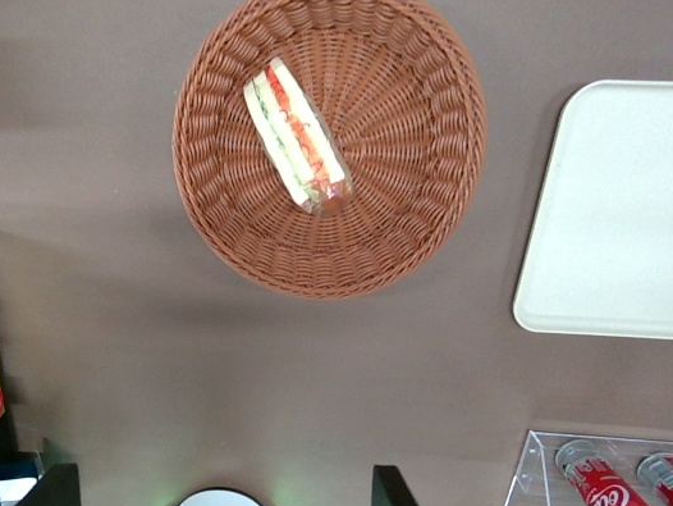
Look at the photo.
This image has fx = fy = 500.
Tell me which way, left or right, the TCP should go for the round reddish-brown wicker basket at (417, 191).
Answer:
Going by the photo, right.
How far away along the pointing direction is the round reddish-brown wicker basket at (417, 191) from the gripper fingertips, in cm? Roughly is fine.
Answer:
The round reddish-brown wicker basket at (417, 191) is 37 cm ahead.
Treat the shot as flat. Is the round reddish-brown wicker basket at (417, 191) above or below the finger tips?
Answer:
The round reddish-brown wicker basket at (417, 191) appears above the finger tips in the shot.
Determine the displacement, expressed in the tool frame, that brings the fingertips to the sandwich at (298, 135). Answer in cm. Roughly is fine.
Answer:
The hand-frame displacement from the fingertips to the sandwich at (298, 135) is 4 cm right, 16 cm up and 28 cm forward.
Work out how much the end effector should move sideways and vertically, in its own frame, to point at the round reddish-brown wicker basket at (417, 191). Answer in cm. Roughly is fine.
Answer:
Aligning the claw with the round reddish-brown wicker basket at (417, 191) in the gripper frame takes 17 cm right and 12 cm up.
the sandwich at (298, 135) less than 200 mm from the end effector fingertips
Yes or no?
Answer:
no
